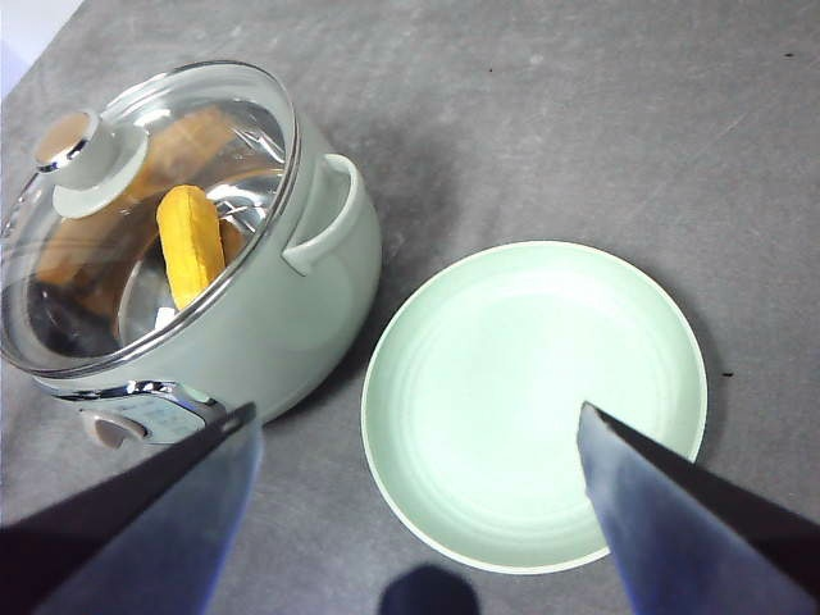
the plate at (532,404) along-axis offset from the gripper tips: 190 millimetres
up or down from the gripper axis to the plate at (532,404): down
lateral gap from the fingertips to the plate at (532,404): 69 millimetres right
